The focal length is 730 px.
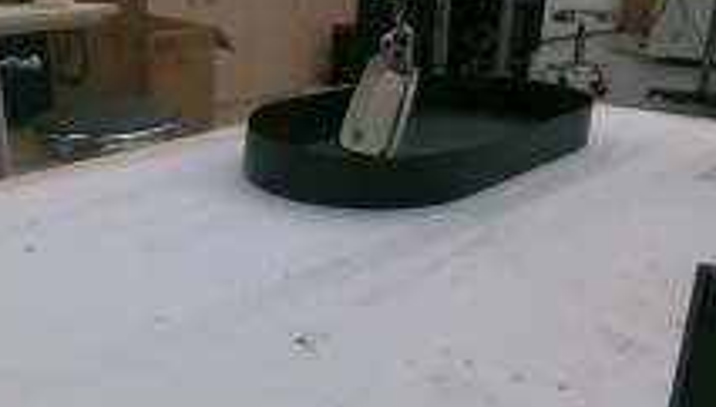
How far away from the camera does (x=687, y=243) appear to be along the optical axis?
0.383 metres

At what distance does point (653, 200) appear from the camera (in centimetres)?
44.5

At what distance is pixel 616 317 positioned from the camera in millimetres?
302

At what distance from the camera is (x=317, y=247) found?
0.356 m

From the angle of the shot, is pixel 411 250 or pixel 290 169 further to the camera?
pixel 290 169

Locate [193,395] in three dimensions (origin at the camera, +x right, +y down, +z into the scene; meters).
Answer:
(-0.054, 0.063, 0.231)

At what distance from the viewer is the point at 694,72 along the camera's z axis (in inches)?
151.69

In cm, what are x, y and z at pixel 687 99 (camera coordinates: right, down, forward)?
(143.7, -45.4, 351.8)

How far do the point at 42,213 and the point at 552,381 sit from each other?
27.5 cm

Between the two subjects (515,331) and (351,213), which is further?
(351,213)

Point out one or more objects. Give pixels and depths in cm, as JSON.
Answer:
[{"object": "tray", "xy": [344, 176], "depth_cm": 40.1}]

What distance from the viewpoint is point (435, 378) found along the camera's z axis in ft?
0.822

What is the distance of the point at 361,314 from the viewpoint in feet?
0.955

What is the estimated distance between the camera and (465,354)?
26.6 centimetres

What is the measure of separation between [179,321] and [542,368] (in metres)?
0.134

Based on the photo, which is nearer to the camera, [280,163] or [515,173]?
[280,163]

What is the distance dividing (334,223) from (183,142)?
18.5cm

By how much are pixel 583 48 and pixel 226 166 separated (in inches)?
153.59
